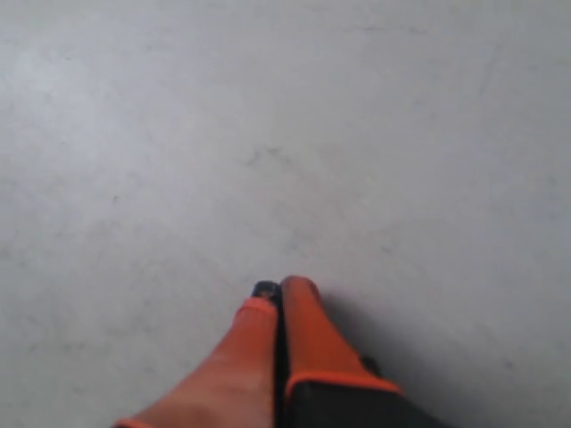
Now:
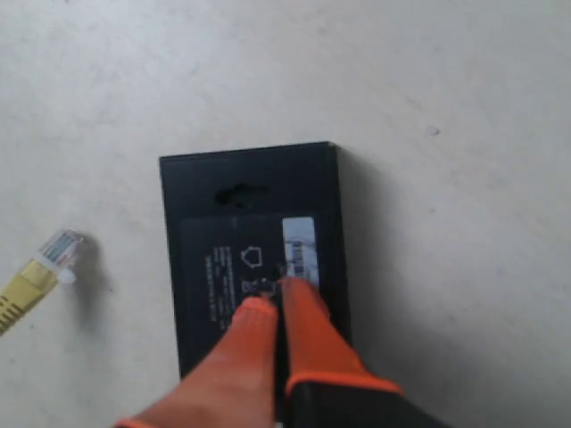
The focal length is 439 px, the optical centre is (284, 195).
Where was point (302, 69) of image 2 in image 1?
[373, 286]
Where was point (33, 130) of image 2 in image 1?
[48, 333]
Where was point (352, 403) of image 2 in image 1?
on the gripper
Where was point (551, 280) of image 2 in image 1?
out of view
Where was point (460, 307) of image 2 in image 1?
out of view
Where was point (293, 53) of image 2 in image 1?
[363, 267]
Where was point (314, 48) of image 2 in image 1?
[385, 264]
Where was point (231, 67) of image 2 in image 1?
hidden
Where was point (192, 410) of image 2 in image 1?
on the gripper
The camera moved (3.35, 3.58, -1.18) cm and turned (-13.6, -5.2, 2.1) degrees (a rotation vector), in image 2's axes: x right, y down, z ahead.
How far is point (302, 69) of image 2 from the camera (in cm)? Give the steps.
In image 1: (373, 286)
Lens distortion: small
With the camera's turn undone = (373, 286) rotated by (13.6, 5.2, -2.1) degrees = (415, 177)
Parallax in x = 415 - 302 = 113 px
Pixels from centre = 415 - 284 = 131 px
Depth = (focal length × move right - pixels from centre × move ahead) / parallax = (439 × 3.35 - 131 × (-1.18)) / 113 = (1470.65 - (-154.58)) / 113 = 1625.23 / 113 = 14.4 cm
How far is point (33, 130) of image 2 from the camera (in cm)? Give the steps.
In image 1: (48, 333)
Lens distortion: small
With the camera's turn undone = (48, 333) rotated by (13.6, 5.2, -2.1) degrees = (109, 228)
Parallax in y = 228 - 130 = 98 px
Pixels from centre = 228 - 195 = 33 px
Depth = (focal length × move down - pixels from centre × move ahead) / parallax = (439 × 3.58 - 33 × (-1.18)) / 98 = (1571.62 - (-38.94)) / 98 = 1610.56 / 98 = 16.4 cm
